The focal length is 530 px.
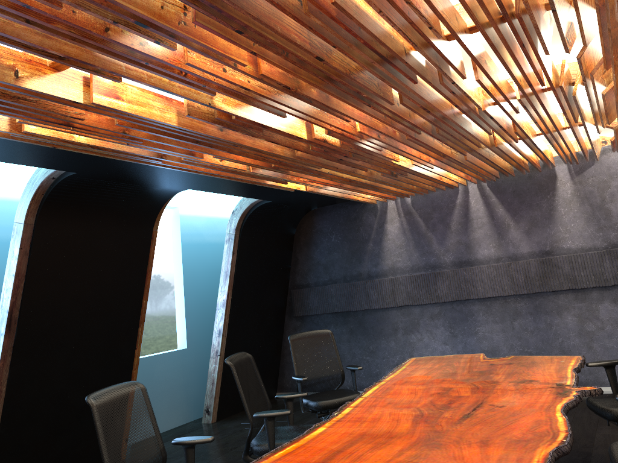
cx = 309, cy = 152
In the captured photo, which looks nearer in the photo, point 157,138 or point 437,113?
point 157,138

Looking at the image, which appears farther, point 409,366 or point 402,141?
point 409,366

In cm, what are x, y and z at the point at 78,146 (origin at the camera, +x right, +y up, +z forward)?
(-172, 4, 395)

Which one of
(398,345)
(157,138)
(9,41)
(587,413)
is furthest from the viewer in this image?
(398,345)

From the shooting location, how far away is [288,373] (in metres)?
9.02

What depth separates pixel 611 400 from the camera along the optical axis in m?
4.13

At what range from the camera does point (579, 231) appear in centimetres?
711

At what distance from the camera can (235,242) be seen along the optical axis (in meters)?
8.03

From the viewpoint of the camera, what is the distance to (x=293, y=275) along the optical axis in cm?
928

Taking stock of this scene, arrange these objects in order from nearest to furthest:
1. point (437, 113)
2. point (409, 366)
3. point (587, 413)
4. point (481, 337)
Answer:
1. point (437, 113)
2. point (409, 366)
3. point (587, 413)
4. point (481, 337)

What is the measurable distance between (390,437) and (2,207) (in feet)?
17.5

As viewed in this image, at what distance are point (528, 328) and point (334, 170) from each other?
3804 millimetres

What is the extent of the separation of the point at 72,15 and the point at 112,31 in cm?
21

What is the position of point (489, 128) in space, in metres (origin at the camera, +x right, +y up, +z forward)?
(1.73, 0.23, 5.06)

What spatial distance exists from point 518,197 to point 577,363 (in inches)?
134

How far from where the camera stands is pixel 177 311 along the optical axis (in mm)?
8465

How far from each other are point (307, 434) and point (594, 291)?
523 cm

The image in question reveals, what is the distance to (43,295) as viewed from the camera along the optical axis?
5407mm

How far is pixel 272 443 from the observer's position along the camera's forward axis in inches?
158

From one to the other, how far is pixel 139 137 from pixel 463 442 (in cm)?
286

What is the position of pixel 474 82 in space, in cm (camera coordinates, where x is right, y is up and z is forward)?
(130, 55, 417)

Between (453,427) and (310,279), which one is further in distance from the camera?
(310,279)

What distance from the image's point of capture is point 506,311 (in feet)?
24.3
